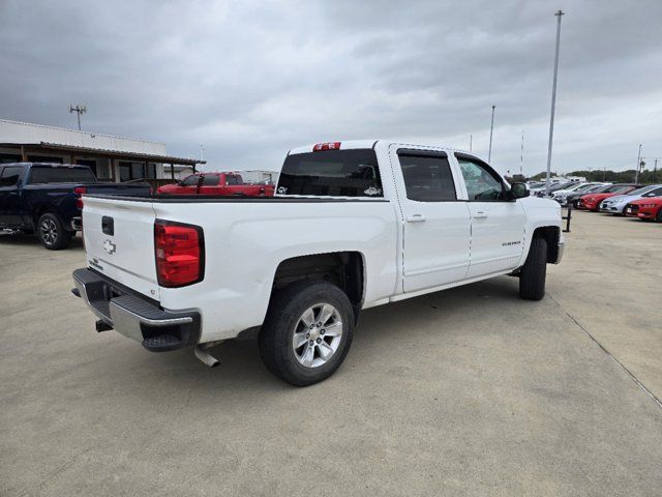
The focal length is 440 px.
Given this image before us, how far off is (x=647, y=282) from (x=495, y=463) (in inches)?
233

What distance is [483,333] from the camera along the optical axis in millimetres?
4410

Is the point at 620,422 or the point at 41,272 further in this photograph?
the point at 41,272

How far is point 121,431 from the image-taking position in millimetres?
2746

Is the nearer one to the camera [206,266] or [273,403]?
[206,266]

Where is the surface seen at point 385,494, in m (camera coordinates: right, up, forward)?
(0.27, -1.23, 2.20)

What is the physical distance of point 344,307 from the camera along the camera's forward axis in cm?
335

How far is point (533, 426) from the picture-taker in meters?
2.79

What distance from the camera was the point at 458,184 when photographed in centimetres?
447

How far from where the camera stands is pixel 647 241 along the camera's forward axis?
11555mm

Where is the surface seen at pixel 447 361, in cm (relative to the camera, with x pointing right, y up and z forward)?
(98, -96, 373)

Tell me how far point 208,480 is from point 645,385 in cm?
318

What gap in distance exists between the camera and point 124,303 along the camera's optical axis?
9.09 ft

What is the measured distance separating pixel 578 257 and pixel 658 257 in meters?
1.66

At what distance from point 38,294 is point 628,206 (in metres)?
21.9

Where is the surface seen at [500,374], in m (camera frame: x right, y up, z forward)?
(1.34, -1.00, 3.49)

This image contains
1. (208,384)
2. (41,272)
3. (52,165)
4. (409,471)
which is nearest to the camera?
(409,471)

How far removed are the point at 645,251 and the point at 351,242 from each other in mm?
9624

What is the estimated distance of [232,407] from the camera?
303 centimetres

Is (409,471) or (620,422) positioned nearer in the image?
(409,471)

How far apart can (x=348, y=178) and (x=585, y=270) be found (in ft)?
18.6

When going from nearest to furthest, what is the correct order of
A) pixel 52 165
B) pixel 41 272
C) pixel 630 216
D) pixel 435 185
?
pixel 435 185 → pixel 41 272 → pixel 52 165 → pixel 630 216

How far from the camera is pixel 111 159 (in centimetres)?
2733
